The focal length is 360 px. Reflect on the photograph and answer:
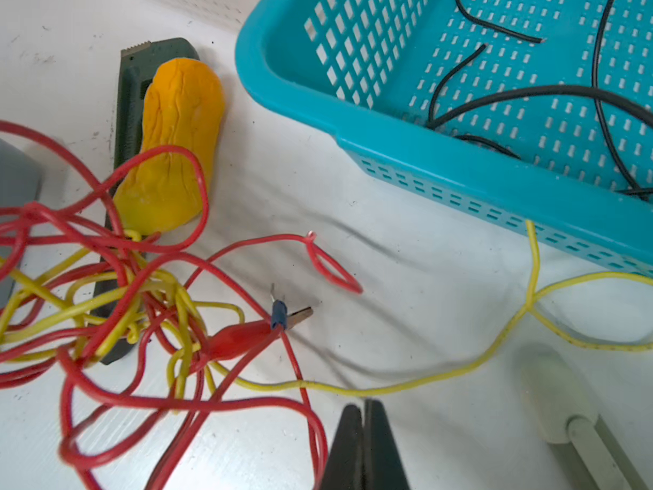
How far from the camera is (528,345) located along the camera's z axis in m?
0.18

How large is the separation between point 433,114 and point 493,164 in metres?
0.14

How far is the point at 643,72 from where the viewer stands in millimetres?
213

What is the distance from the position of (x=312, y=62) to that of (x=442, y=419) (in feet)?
0.59

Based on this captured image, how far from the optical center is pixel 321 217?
233mm

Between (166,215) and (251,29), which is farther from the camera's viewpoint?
(166,215)

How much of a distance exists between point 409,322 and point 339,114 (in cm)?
12.0

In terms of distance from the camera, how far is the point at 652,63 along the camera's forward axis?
0.21 metres

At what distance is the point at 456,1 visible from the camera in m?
0.26

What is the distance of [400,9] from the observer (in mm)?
227

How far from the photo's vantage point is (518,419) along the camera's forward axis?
0.18 metres

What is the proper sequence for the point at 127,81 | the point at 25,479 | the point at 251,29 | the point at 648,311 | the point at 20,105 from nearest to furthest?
the point at 251,29
the point at 648,311
the point at 25,479
the point at 127,81
the point at 20,105

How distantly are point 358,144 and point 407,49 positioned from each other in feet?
0.55

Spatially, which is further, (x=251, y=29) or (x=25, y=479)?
(x=25, y=479)

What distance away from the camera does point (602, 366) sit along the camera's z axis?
0.17 m

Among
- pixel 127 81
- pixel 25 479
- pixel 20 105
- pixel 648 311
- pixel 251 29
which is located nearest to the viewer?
pixel 251 29

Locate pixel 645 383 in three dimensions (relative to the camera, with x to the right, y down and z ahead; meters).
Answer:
(0.158, 0.064, 0.168)

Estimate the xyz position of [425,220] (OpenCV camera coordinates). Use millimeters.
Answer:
(63, -15, 218)

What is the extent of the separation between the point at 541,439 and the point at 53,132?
0.39 meters

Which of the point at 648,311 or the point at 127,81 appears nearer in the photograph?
the point at 648,311

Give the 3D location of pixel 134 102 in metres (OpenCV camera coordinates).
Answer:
(-0.143, -0.102, 0.279)

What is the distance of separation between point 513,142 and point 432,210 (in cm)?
6.8

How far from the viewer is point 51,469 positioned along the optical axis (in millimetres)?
222
